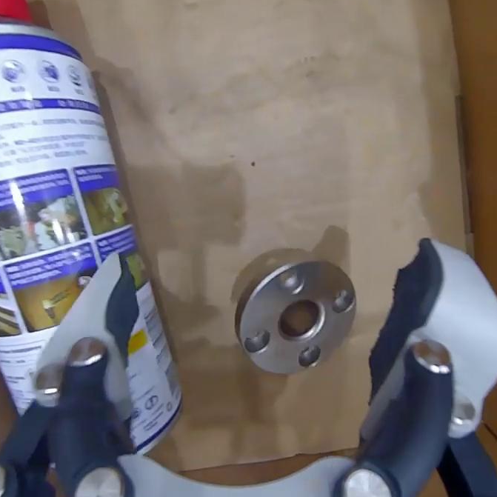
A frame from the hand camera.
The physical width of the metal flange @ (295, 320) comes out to 5.6 cm.
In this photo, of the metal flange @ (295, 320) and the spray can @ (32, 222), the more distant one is the metal flange.
